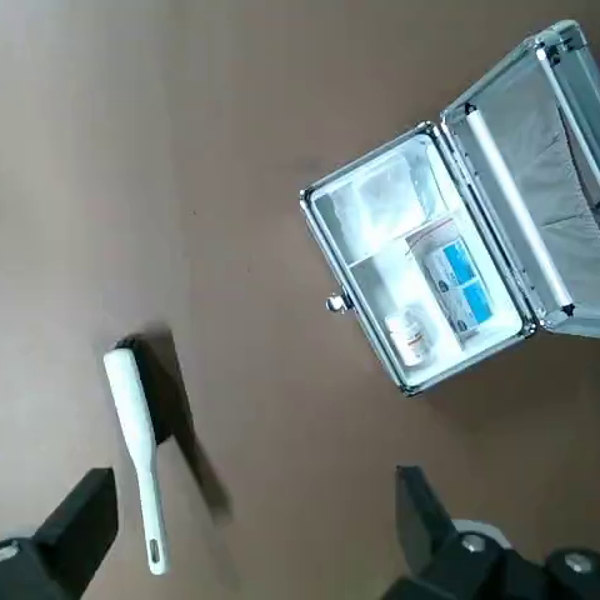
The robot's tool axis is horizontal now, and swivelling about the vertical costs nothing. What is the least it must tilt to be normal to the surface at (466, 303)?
89 degrees
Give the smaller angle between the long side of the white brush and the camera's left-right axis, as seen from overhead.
76 degrees
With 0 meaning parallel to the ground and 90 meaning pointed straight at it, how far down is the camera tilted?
84 degrees
